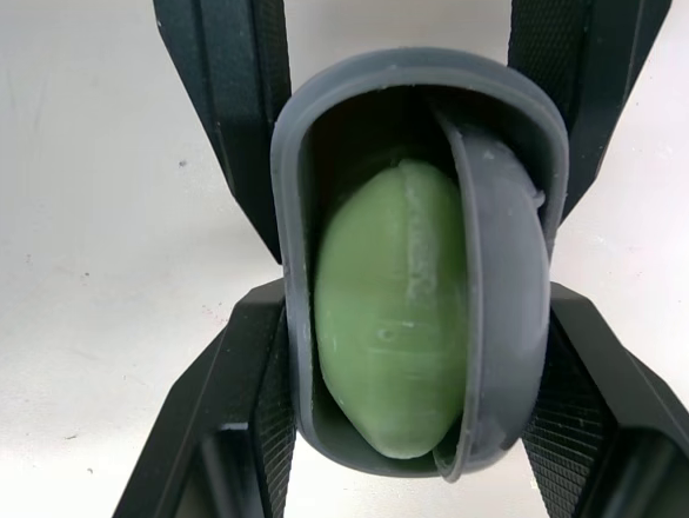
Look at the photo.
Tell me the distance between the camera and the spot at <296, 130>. approximately 6.1 cm
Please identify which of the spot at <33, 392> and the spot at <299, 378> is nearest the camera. the spot at <299, 378>
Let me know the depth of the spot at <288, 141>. approximately 6.1 cm
